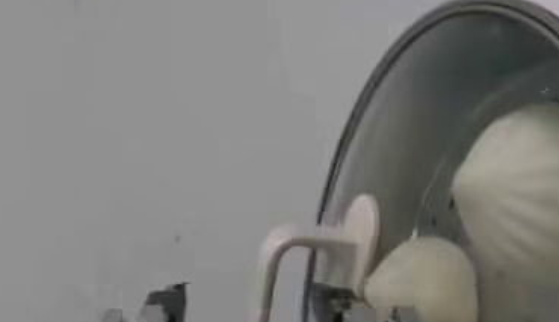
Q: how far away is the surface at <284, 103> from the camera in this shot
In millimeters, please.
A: 530 mm
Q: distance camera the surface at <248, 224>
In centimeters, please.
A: 53.5 cm
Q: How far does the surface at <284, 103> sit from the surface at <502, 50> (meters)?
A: 0.301 m
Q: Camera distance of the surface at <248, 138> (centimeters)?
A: 52.7 cm
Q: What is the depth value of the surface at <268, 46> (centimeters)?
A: 52.3 cm
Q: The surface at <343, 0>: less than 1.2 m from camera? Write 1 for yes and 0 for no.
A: 1
